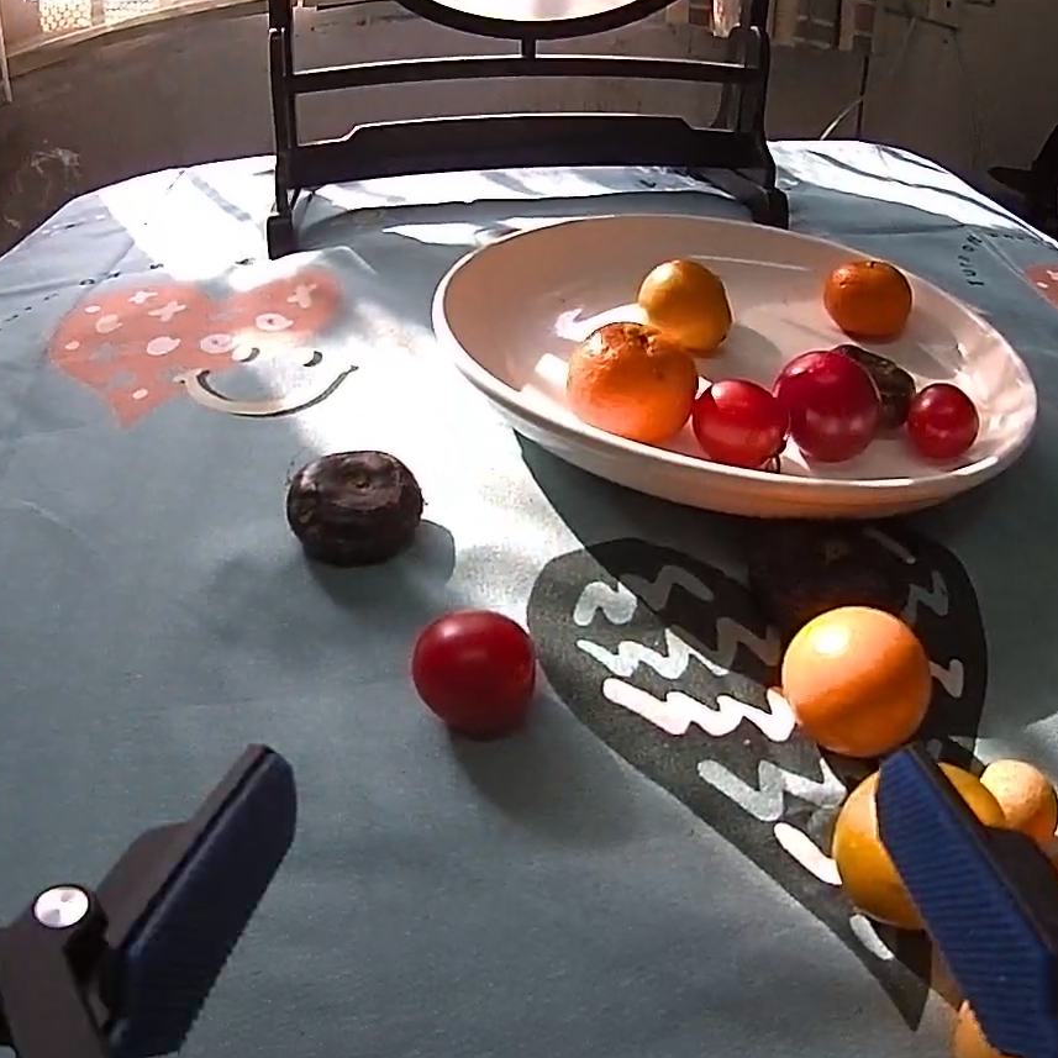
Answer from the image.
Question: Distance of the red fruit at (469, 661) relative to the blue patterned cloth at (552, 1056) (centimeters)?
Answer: 9.3 centimeters

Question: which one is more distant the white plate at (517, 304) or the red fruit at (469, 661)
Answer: the white plate

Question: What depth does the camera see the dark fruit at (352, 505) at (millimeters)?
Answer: 222 millimeters

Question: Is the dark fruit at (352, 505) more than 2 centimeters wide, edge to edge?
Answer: yes

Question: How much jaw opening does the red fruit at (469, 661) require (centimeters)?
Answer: 3.1 centimeters

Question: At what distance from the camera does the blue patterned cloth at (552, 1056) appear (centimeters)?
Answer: 12.8 centimeters

